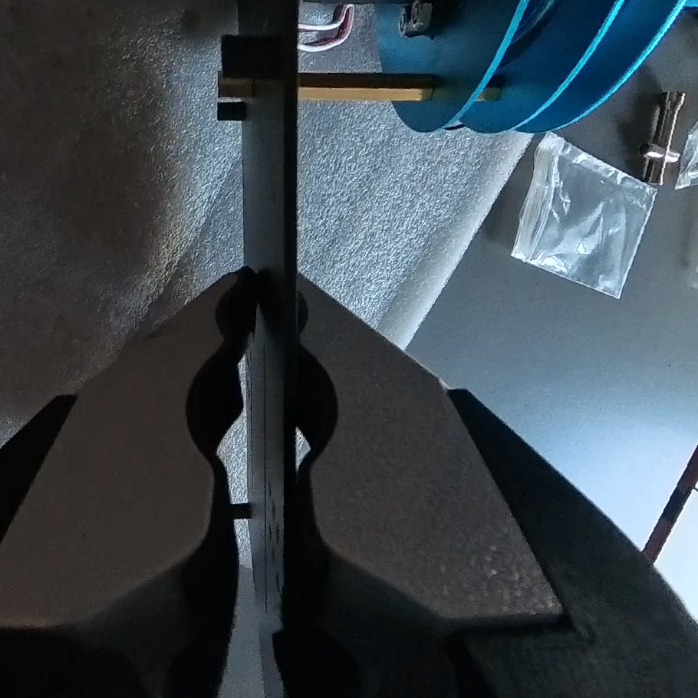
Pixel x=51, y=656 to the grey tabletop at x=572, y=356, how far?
Approx. 32.2 cm
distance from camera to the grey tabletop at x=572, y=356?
Approx. 34.7 cm
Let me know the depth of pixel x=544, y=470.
Approx. 8.7 cm
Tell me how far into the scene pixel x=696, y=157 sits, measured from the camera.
Approx. 35.6 cm
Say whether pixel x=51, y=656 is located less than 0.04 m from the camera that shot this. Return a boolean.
False
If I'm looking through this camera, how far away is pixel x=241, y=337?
Approx. 12.8 cm
